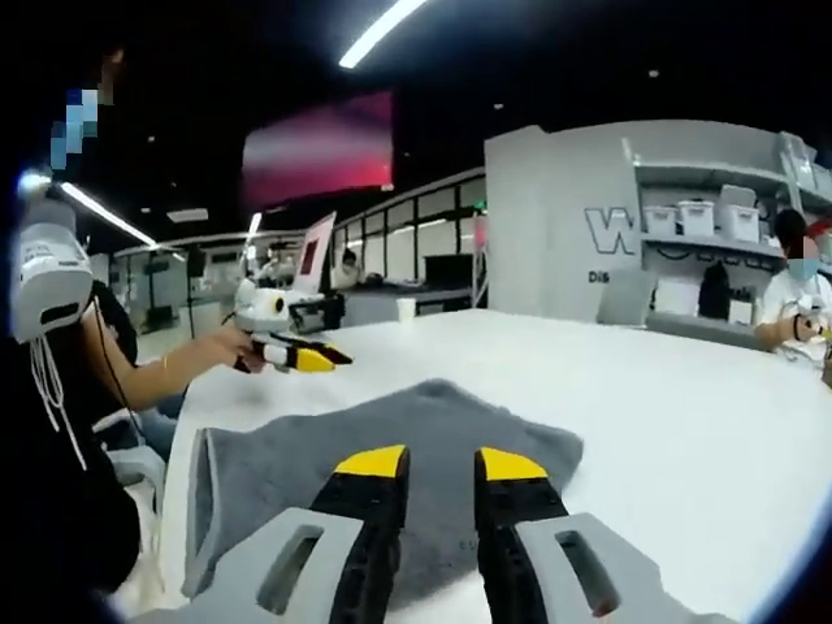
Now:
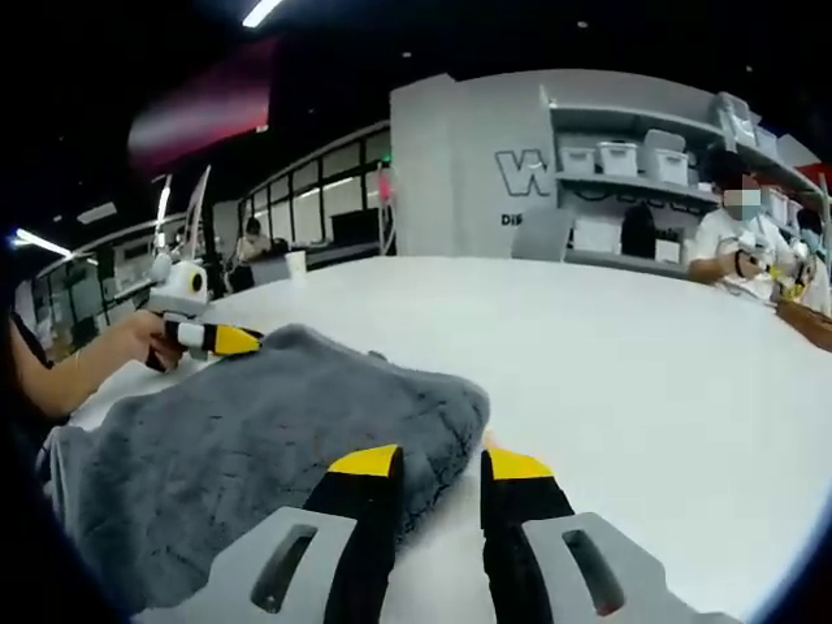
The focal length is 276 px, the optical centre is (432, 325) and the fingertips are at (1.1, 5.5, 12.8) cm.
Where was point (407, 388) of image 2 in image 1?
[531, 433]
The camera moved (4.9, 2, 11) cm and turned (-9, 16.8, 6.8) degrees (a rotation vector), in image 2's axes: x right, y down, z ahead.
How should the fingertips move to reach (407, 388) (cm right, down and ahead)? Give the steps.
In image 1: (531, 433)
Lens distortion: too large to triangulate
Depth by eye ≈ 16.0 cm
Right of the camera = (x − centre x) × depth ÷ focal length = (407 − 432) × 16.0 ÷ 276 = -1.4 cm
Down from the camera = (y − centre y) × depth ÷ focal length = (388 − 325) × 16.0 ÷ 276 = 3.7 cm
From the fingertips = (right, down, depth) − fingertips = (-1.4, 3.7, 16.0) − (1.1, 5.5, 12.8) = (-2.5, -1.8, 3.2) cm
Would the fingertips close on that exact spot? no
